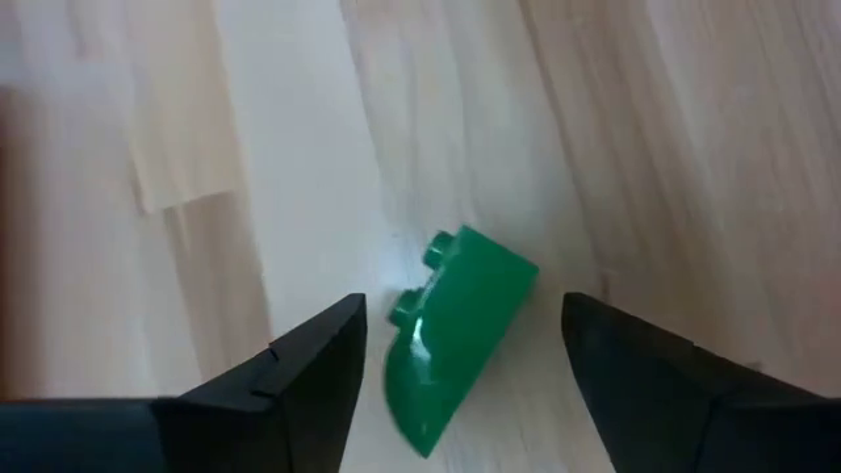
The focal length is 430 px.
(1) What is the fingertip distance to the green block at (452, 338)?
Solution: 0.01 meters, roughly.
